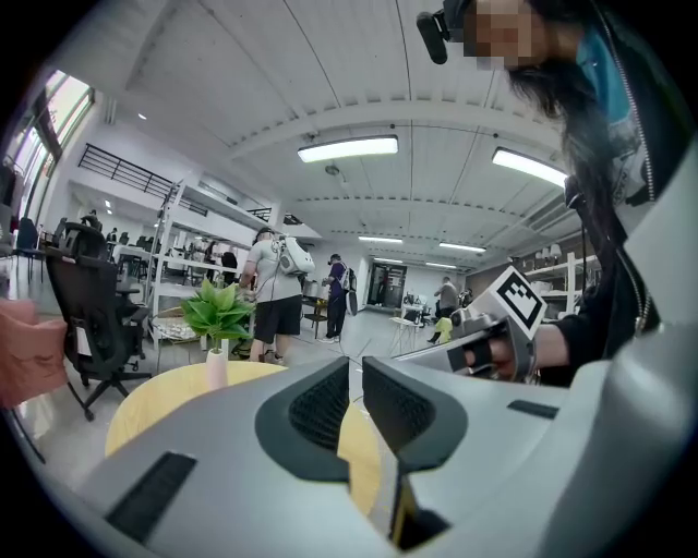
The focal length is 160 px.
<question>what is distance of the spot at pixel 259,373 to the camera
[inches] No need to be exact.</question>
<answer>18</answer>
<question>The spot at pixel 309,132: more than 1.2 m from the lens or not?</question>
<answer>Yes.</answer>
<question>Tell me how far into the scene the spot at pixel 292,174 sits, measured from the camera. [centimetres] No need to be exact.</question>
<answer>259</answer>
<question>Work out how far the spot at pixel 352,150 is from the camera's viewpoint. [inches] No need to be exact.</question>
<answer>61</answer>
